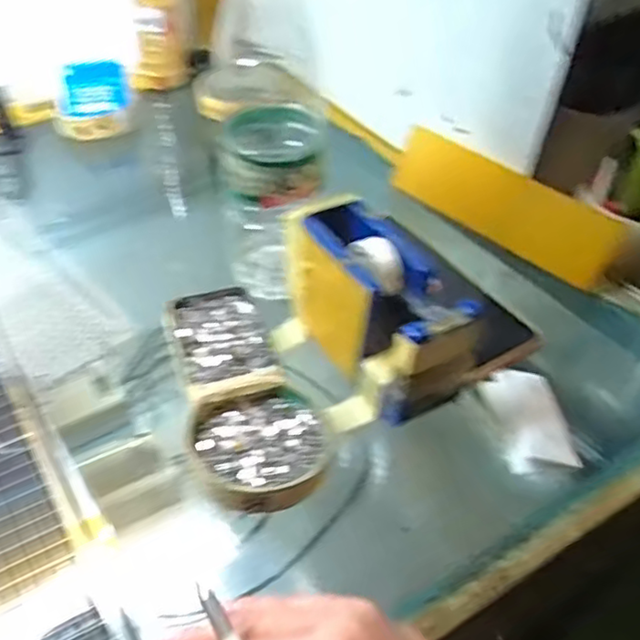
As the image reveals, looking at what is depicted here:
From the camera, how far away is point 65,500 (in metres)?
0.344

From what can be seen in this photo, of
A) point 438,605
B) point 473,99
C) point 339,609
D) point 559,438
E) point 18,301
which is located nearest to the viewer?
point 339,609

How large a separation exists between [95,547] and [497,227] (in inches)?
15.55

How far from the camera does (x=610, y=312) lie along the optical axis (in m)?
0.501

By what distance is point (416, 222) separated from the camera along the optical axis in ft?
2.092

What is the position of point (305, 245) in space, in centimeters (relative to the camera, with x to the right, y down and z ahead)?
(-1.0, -4.4, 41.1)

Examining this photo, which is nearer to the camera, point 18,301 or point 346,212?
point 346,212

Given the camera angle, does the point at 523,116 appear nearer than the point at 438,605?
No

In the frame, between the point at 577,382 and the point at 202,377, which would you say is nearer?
the point at 202,377

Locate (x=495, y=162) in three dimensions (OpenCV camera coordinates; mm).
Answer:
(132, -117, 540)

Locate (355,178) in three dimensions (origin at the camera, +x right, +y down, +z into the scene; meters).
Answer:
(0.035, -0.150, 0.741)

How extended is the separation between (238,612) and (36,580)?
0.110 meters

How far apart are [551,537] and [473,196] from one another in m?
0.301

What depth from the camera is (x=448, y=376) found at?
375 mm

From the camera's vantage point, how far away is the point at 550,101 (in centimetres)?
48.3

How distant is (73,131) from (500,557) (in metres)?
0.543

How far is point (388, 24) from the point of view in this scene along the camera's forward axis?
588 mm

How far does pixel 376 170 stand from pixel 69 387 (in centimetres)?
38.5

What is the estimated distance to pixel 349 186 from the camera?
74.9cm

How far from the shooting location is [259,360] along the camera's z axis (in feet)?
1.379

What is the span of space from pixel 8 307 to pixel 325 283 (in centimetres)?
23.4

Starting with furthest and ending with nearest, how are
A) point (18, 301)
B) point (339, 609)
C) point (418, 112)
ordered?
point (418, 112) > point (18, 301) > point (339, 609)

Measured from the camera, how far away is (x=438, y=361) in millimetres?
362
